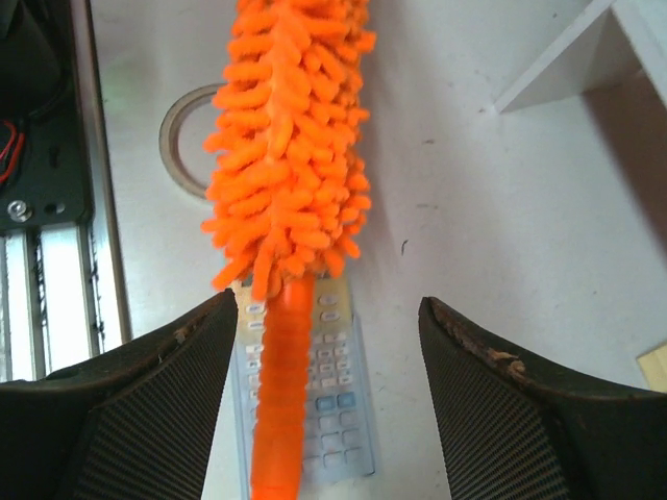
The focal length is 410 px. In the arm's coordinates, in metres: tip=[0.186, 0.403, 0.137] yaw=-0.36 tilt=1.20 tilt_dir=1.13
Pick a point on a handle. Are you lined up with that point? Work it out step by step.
Handle: pixel (288, 322)
Where the gripper would land if lowered straight down: (306, 322)
Error right in the image ~ -0.009 m
Error up in the image ~ -0.001 m
Image right, in the arm's axes = (cos(yaw), sin(yaw)) = (cos(-0.36), sin(-0.36)) = (0.936, -0.352)
Image up, in the arm's axes = (-sin(yaw), cos(yaw)) = (0.352, 0.936)
Move = error right * image right + error up * image up = -0.009 * (0.936, -0.352) + (-0.001) * (0.352, 0.936) = (-0.009, 0.002) m
New position = tip + move = (0.186, 0.403) + (-0.009, 0.002) = (0.177, 0.405) m
Length of the move = sqrt((-0.009)**2 + 0.002**2) = 0.009 m
Lined up (within 0.02 m)? 0.009 < 0.02, so yes
